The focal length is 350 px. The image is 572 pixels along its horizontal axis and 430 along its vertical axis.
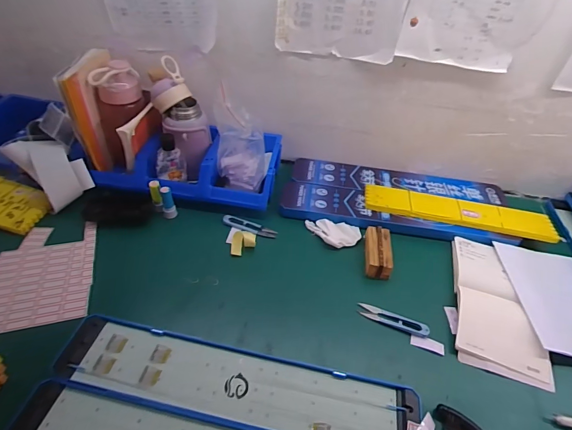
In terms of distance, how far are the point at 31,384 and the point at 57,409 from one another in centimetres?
5.5

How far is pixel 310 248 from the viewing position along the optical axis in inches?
24.61

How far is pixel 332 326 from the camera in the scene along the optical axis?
517mm

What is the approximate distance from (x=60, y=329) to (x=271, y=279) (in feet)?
1.024

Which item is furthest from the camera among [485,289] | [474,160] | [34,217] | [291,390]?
[474,160]

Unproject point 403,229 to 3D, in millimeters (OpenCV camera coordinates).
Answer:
(216, 27, 654)

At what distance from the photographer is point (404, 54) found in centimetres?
60.5

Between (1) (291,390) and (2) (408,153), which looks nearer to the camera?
(1) (291,390)

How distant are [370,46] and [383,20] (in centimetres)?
4.3

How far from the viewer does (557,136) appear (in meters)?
0.689

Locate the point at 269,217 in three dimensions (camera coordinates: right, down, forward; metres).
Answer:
(-0.030, 0.004, 0.658)

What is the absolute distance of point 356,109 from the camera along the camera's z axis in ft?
2.272

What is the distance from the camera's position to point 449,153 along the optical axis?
74.2 centimetres

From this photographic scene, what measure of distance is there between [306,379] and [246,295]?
0.497 feet

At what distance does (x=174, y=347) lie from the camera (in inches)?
18.84

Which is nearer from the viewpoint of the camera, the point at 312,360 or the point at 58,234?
the point at 312,360

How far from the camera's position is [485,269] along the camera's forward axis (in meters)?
0.595

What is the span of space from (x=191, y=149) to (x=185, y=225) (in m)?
0.146

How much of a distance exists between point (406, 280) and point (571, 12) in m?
0.488

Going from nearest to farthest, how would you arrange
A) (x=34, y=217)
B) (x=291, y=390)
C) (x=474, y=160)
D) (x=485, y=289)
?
(x=291, y=390)
(x=485, y=289)
(x=34, y=217)
(x=474, y=160)

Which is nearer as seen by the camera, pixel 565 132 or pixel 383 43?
pixel 383 43

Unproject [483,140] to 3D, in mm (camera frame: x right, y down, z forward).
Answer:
(399, -150, 714)

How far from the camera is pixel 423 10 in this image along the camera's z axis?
565 millimetres
